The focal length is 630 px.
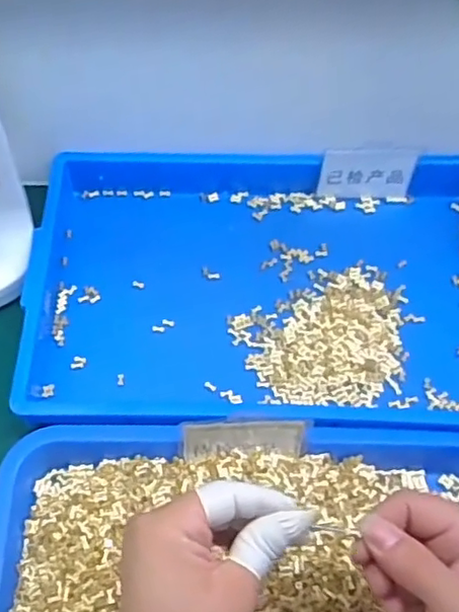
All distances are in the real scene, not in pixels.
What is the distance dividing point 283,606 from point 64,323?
298 mm

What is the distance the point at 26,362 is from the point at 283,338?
220 mm

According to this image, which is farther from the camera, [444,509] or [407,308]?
[407,308]

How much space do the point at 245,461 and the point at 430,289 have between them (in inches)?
9.92

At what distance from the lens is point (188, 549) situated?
30.3 cm

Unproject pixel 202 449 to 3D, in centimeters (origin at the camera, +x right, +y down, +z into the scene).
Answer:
(-2.2, 11.1, 47.3)

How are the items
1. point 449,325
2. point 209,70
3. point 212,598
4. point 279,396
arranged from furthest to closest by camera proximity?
point 209,70
point 449,325
point 279,396
point 212,598

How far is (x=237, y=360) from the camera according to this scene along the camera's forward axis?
0.544 m

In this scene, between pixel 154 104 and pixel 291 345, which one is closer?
pixel 291 345

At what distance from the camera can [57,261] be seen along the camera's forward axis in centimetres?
58.8

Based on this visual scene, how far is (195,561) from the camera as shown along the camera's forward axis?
0.302 metres

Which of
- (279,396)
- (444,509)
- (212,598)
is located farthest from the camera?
(279,396)

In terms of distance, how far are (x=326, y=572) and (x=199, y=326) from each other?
23.4 centimetres

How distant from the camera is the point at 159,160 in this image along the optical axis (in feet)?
2.125

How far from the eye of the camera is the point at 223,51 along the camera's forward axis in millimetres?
642

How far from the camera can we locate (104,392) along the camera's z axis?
51.3 cm

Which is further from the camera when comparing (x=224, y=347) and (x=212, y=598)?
(x=224, y=347)

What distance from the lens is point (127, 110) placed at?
66.2 centimetres

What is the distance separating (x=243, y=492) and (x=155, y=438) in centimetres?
14.5

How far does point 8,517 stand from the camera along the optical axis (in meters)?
0.423

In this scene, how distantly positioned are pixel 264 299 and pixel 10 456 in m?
0.265

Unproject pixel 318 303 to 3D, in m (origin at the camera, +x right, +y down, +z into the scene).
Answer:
(0.077, 0.001, 0.583)

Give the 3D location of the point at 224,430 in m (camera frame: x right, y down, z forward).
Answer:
(-0.006, 0.099, 0.485)
